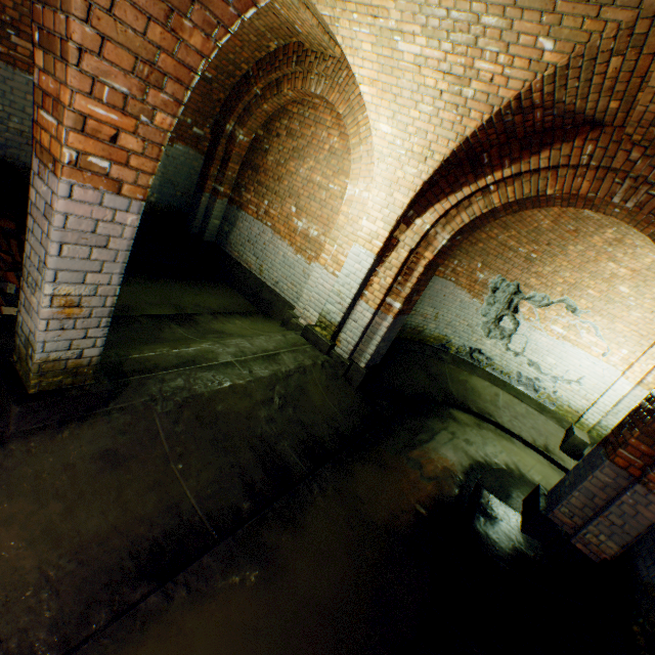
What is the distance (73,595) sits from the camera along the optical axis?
201cm

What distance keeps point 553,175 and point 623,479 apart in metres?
3.75

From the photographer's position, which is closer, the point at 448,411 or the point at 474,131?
the point at 474,131

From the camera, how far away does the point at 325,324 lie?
5727 millimetres

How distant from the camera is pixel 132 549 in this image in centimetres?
234

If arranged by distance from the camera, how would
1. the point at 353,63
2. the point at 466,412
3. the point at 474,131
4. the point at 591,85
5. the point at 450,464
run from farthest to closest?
the point at 466,412, the point at 450,464, the point at 353,63, the point at 474,131, the point at 591,85

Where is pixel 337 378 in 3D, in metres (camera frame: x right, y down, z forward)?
(0.16, 0.86, 5.55)

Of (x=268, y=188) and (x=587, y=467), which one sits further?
(x=268, y=188)

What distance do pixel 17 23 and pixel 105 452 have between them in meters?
5.97

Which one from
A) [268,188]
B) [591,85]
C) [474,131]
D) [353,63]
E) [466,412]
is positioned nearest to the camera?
[591,85]

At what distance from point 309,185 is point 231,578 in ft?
20.0

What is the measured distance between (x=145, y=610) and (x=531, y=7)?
5.27 meters

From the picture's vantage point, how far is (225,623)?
234 centimetres

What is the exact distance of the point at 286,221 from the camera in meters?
6.77

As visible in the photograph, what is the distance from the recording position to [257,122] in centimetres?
686

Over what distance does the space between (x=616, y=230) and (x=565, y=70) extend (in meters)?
4.83

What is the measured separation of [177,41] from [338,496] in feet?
13.6

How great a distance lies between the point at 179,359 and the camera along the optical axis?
12.5 ft

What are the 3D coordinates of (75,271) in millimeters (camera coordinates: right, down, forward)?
(-1632, -361, 2119)

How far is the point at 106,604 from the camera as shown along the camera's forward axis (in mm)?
2049

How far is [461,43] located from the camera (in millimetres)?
3189

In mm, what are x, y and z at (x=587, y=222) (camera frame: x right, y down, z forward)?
(5020, -2022, 6312)

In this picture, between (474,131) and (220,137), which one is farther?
(220,137)
